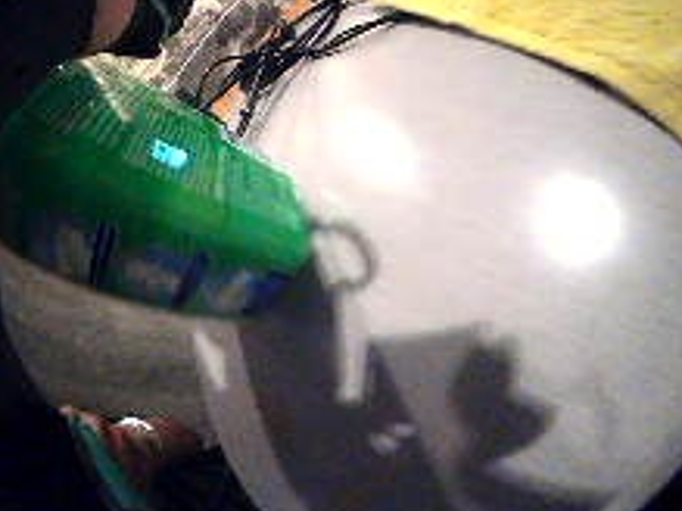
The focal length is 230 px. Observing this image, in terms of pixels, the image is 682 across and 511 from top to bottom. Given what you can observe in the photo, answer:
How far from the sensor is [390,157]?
0.095m

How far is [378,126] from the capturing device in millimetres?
102

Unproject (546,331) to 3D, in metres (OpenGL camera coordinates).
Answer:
(0.058, -0.026, -0.054)

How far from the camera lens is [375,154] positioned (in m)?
0.100

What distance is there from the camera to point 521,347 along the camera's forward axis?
0.057 m

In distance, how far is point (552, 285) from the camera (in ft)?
0.179

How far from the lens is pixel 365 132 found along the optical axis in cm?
10.6

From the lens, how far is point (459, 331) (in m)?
0.070

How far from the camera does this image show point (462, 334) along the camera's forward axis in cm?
6.9

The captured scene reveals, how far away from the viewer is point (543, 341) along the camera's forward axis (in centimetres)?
5.4
